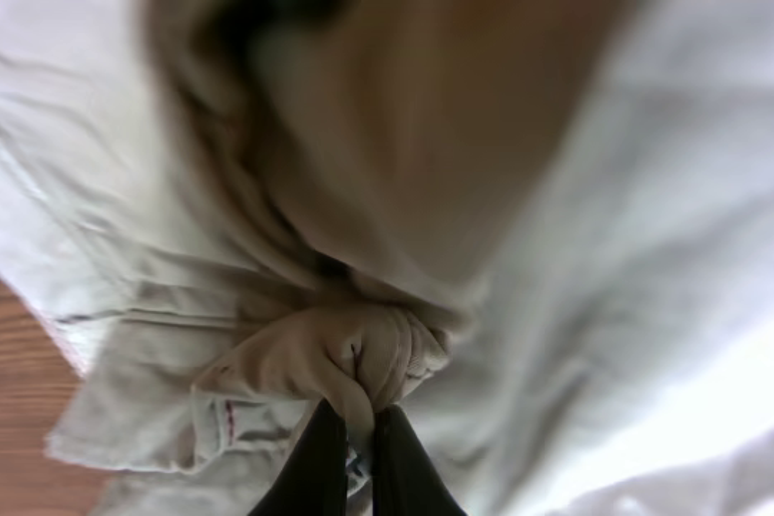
What lateral offset separates the cloth at pixel x=678, y=123 from the gripper's fingertips?
5.6 cm right
How far away does the cloth at pixel x=678, y=123 sit from the point where this was shot?
8.0 cm
Where does the cloth at pixel x=678, y=123 lie vertically with respect to the gripper's line of approach, according to the wrist camera?
5.8 cm up
